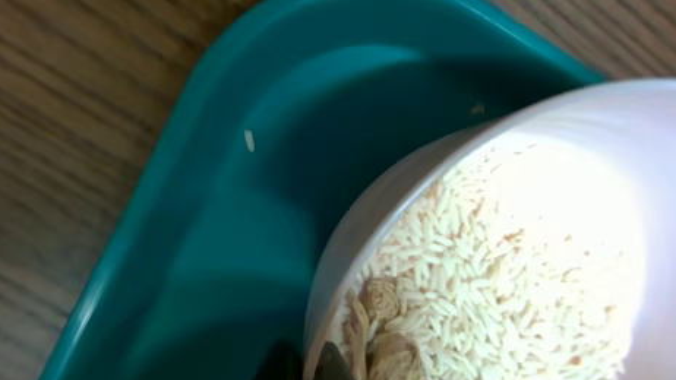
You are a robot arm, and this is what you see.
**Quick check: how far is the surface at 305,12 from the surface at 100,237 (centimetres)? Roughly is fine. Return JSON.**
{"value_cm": 8}

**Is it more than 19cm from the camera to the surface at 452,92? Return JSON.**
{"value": false}

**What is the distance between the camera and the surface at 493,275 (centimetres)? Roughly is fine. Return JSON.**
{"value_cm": 12}

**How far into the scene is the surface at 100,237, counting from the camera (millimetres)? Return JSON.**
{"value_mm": 124}

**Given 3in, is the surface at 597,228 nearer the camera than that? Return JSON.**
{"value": false}

